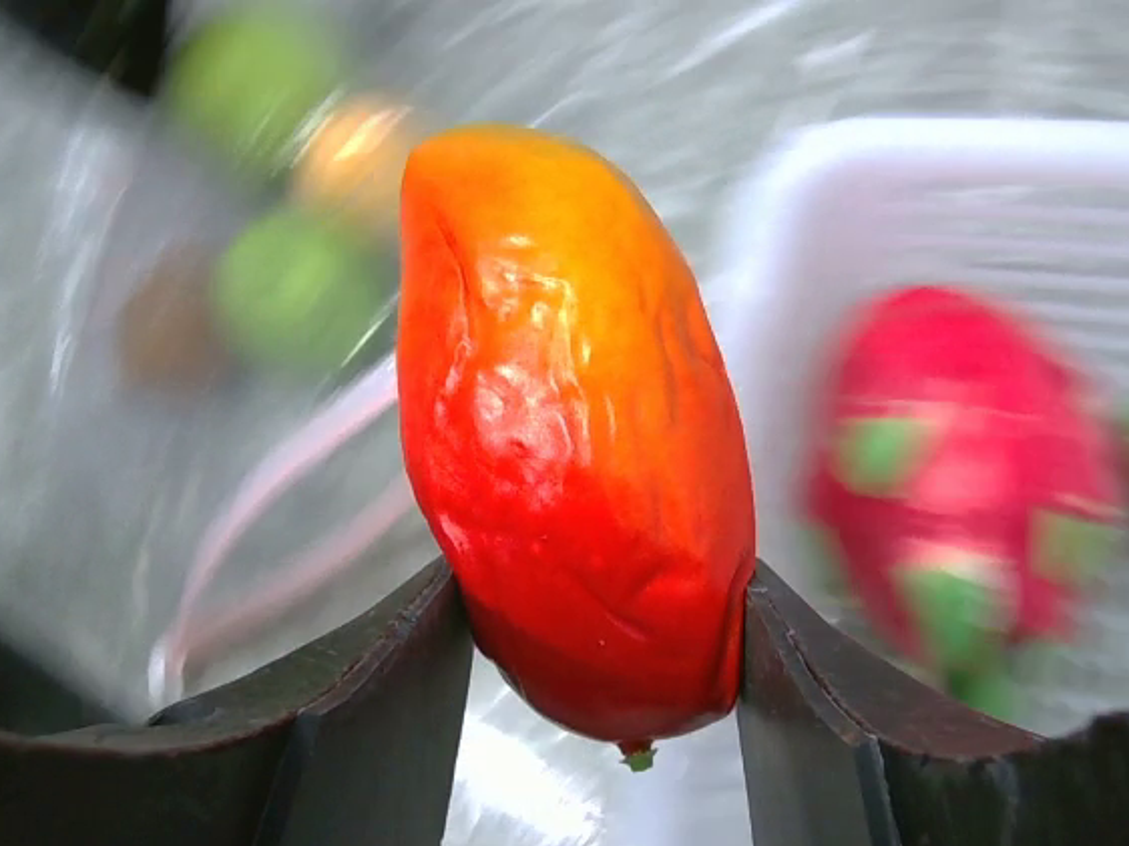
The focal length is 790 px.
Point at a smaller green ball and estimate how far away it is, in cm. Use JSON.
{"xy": [300, 292], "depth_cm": 31.9}
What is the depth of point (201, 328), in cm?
39.3
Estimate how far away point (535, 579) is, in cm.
12.1
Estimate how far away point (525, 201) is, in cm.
12.1
